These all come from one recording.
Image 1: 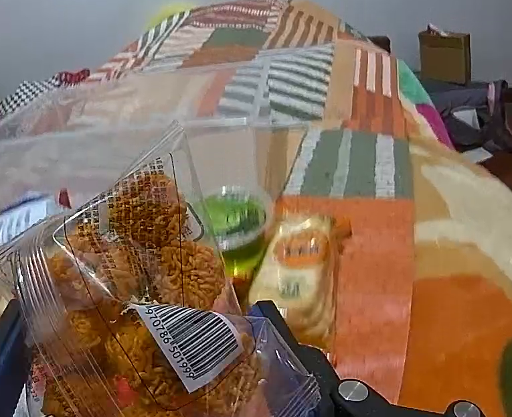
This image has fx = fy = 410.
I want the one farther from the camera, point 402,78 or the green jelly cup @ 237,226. Point 402,78
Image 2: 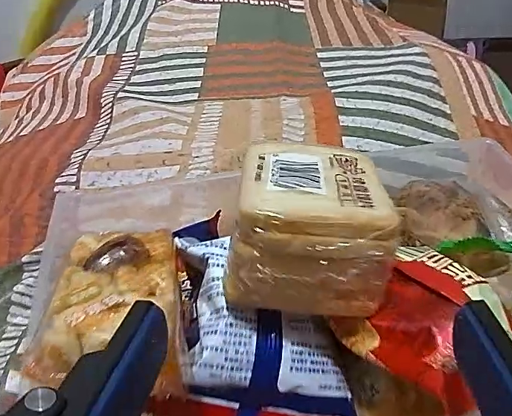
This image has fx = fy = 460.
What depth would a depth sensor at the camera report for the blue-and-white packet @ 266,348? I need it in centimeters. 16.3 cm
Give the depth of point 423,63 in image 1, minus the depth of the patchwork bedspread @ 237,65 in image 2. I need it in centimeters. 97.8 cm
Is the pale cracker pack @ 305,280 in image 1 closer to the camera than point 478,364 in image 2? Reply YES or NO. NO
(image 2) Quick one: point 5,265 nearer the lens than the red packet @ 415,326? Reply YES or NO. NO
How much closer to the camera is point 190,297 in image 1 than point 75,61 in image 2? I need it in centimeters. 40.2 cm
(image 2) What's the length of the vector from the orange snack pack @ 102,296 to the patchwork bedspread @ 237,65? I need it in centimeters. 34.0 cm
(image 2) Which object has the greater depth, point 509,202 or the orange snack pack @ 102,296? Point 509,202
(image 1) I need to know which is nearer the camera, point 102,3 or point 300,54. Point 300,54
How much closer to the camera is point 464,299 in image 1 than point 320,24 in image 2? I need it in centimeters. 33.2 cm
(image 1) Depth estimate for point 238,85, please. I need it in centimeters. 49.3 cm
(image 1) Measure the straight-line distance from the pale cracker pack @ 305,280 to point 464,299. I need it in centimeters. 8.9 cm
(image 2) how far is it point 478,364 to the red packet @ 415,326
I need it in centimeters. 5.7 cm
